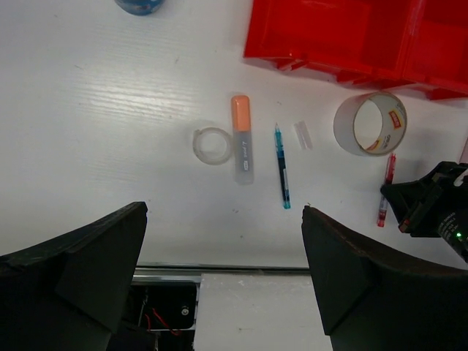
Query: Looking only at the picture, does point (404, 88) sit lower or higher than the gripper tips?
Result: In the picture, point (404, 88) appears higher than the gripper tips.
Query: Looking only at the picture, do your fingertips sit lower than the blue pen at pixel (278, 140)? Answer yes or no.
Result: Yes.
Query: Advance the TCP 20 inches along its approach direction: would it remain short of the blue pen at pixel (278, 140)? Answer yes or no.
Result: No.
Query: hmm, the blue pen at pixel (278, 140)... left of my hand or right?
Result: Looks like right.
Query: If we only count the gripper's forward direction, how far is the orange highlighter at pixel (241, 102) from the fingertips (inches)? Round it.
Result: Estimated 9 inches.
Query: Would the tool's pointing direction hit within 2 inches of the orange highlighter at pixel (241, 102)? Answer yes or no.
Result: No.
